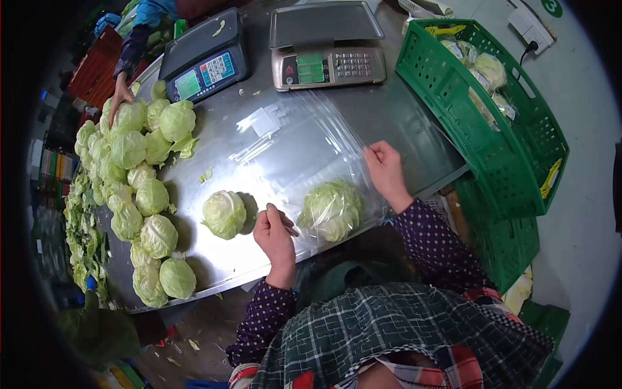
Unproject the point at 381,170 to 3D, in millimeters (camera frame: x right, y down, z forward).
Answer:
(96, -33, 343)

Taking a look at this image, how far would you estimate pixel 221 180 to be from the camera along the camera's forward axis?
1.730 feet

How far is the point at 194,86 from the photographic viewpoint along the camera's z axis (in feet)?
1.658

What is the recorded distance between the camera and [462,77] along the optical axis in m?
0.347

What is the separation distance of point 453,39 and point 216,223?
94.2 centimetres

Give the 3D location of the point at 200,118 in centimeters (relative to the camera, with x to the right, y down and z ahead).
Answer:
(-43.6, -24.1, 55.1)

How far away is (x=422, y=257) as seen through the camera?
1.088ft

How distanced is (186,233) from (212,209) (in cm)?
25.4

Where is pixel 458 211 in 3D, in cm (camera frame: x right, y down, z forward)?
(63.3, 11.1, 80.7)

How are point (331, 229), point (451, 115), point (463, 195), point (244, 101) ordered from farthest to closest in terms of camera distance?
point (463, 195) > point (244, 101) > point (451, 115) > point (331, 229)

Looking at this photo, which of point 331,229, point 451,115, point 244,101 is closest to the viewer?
point 331,229

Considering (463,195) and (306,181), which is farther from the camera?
(463,195)

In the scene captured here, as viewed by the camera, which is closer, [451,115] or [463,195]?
[451,115]

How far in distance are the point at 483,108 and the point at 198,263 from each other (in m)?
0.984

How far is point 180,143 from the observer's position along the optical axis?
51.2 cm

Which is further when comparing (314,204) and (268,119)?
(268,119)

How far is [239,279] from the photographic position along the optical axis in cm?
47.7

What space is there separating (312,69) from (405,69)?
0.980 feet

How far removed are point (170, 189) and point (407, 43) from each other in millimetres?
883

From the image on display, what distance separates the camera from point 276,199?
20.39 inches

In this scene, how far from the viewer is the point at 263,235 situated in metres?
0.320

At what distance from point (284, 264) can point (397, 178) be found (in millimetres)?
247

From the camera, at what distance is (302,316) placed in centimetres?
23.4
